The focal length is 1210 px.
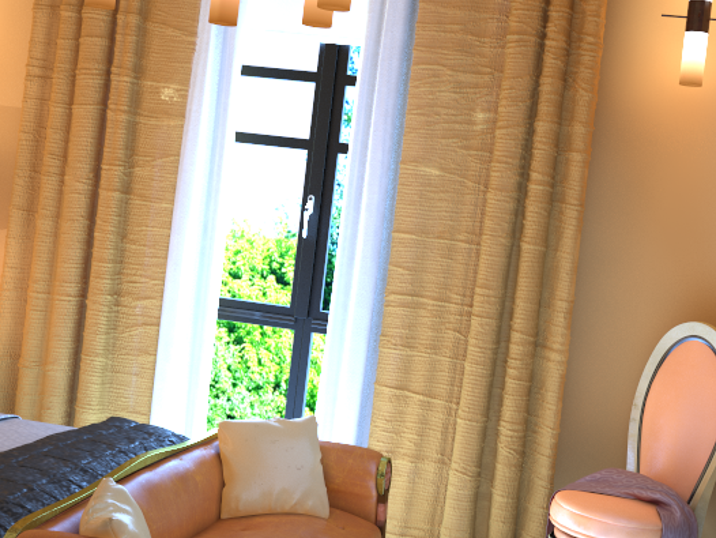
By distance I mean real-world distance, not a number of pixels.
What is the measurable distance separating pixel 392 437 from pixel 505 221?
99 cm

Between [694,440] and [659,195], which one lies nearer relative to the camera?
[694,440]

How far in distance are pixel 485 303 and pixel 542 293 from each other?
236 mm

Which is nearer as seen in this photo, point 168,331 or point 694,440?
point 694,440

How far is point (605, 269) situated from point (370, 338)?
99 centimetres

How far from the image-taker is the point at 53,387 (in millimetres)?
5136

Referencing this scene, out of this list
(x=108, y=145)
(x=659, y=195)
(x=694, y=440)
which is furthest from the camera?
(x=108, y=145)

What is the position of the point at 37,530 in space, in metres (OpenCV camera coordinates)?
(-0.76, 0.62, 2.90)

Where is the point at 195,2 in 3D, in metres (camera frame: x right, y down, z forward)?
(-0.68, -1.11, 5.01)

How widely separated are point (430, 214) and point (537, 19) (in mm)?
871

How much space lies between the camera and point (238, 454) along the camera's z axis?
401cm

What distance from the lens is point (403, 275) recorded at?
15.9ft

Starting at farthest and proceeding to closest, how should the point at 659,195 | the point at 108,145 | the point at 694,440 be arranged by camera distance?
the point at 108,145 → the point at 659,195 → the point at 694,440

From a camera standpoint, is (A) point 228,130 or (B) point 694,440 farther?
(A) point 228,130

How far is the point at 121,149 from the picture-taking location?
5056 mm

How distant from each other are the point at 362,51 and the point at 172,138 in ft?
2.89

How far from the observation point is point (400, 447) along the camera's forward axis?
4.89 metres

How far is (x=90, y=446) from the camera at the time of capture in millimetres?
3804

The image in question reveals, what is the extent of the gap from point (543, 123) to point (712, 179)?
0.71 metres

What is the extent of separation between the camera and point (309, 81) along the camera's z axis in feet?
17.5

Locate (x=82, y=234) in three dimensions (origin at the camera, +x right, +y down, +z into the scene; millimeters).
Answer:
(-1158, -145, 5110)

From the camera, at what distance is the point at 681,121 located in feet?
15.5

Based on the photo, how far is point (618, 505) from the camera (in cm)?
421
